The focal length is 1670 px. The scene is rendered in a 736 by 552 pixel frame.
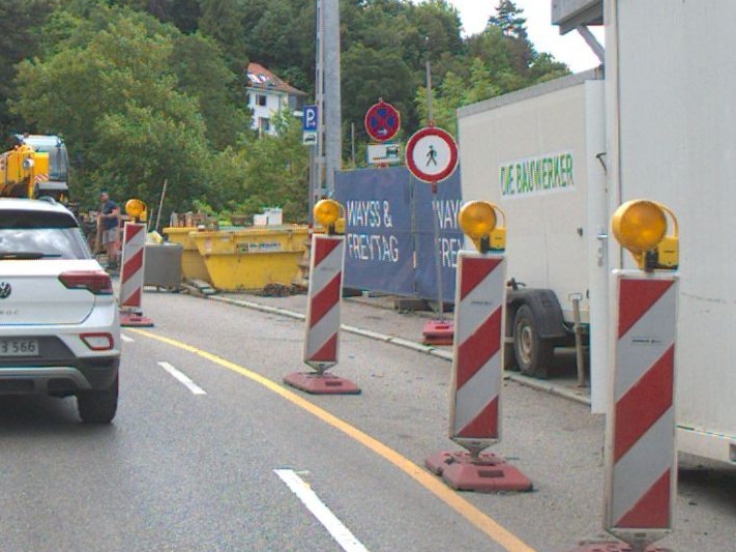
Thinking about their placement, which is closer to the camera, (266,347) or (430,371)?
(430,371)

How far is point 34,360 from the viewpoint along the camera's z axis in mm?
10644

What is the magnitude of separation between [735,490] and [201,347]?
9.01 m

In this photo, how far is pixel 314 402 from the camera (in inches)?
522

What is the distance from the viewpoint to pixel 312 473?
32.2 ft

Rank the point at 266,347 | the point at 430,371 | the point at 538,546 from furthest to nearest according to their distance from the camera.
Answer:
1. the point at 266,347
2. the point at 430,371
3. the point at 538,546

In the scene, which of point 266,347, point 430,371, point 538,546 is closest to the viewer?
point 538,546

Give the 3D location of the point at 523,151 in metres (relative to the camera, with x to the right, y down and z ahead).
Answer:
(1.44, -1.11, 15.88)

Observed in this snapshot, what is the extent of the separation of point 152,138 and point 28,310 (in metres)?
59.8

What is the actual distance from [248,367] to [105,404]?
4728mm

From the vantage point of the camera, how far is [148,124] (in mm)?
69290

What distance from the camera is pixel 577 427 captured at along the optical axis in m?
12.2

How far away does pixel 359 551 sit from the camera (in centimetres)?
761

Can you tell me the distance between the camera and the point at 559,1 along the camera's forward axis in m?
11.7

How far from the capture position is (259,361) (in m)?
16.5

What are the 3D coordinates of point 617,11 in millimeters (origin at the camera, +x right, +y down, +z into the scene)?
(1514, -1540, 10419)

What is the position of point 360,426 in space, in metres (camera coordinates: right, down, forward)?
(-0.06, 1.01, 11.94)

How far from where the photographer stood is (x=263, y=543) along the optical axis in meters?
7.78

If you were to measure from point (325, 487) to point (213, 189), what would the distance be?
63471mm

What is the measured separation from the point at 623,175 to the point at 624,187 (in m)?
0.07

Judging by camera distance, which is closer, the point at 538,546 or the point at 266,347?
the point at 538,546

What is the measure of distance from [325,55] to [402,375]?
18.7m
